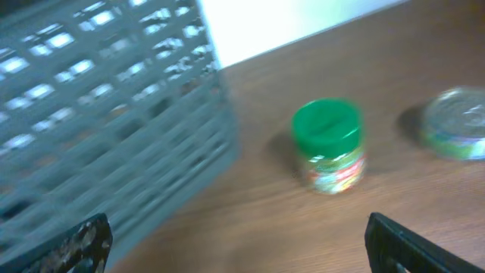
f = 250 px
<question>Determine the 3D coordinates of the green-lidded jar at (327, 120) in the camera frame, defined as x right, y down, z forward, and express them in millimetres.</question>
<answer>85, -15, 239</answer>
